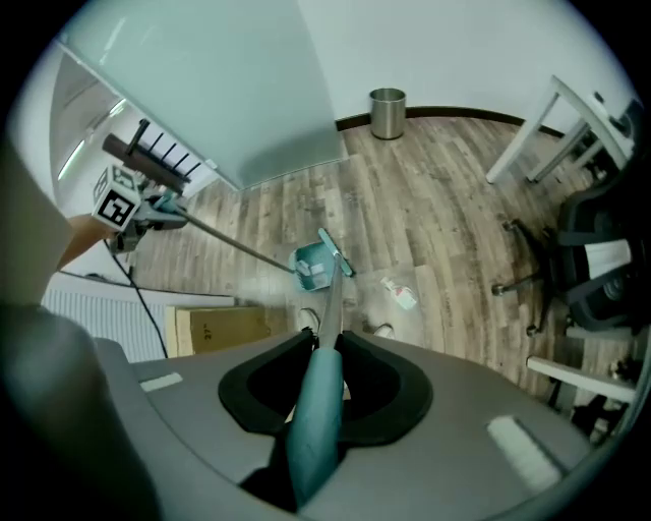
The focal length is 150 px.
Q: quick q: pixel (277, 295) farther from cam than pixel (229, 312)? True or false?
A: true
Q: quick q: the dustpan at (310, 265) farther from cam than the trash at (399, 293)? True or false?
A: true
Q: quick q: pixel (283, 232) farther from cam than pixel (297, 316)? True or false?
A: true
Q: quick q: pixel (306, 284) farther from cam than pixel (231, 338)? True or false?
A: true
Q: What's the camera depth reading for pixel (261, 201) (cm)? Number only.
A: 103.2
